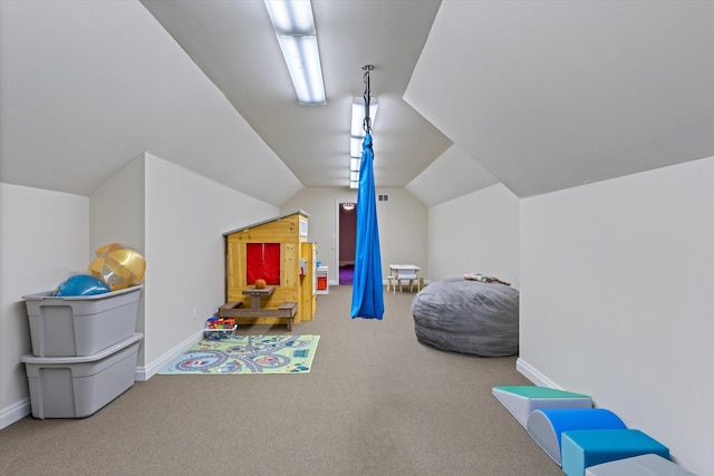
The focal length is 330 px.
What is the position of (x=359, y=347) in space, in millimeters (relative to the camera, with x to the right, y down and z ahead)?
(33, 1296, 3961)

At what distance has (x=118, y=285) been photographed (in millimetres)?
2703

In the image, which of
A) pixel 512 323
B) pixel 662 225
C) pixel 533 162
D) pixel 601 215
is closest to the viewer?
pixel 662 225

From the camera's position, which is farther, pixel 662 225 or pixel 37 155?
pixel 37 155

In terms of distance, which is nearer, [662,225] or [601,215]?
[662,225]

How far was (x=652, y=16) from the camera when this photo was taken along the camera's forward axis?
123 centimetres

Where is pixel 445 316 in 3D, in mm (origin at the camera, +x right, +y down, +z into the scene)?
(986, 868, 3715)

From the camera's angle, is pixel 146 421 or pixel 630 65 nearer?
pixel 630 65

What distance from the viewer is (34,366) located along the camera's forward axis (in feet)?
7.65

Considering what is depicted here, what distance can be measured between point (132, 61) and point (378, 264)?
7.25 ft

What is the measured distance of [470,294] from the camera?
3705 mm

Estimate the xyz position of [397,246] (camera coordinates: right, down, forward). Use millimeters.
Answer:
(1140, 250, 9352)

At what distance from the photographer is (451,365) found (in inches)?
134

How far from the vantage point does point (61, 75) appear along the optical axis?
1.96 meters

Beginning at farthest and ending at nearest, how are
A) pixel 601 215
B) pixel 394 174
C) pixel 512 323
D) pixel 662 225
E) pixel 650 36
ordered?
pixel 394 174 > pixel 512 323 > pixel 601 215 > pixel 662 225 > pixel 650 36

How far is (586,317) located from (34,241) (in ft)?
13.1

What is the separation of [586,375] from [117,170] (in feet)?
13.3

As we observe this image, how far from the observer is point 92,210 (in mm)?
2986

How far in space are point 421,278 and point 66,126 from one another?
8.14m

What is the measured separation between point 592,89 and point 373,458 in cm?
233

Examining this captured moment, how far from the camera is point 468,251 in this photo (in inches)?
247

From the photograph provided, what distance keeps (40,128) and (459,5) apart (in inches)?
106

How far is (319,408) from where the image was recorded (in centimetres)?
252
